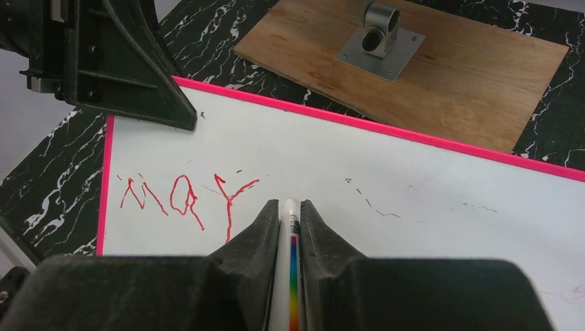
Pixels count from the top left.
> Locate the brown wooden board with one point.
(x=442, y=76)
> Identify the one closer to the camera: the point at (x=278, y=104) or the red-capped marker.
red-capped marker not visible
